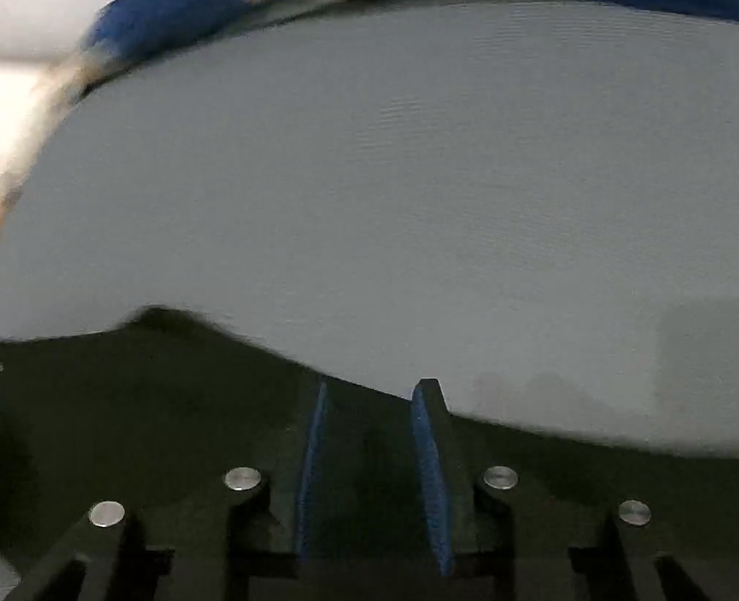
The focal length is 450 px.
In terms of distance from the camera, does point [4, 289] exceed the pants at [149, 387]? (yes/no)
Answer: yes
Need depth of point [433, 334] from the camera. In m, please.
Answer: 0.214m
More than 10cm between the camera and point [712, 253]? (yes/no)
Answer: yes
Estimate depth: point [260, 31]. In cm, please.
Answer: 40.2cm
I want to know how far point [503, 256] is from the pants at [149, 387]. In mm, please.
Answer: 213mm
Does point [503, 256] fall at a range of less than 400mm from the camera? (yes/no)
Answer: yes
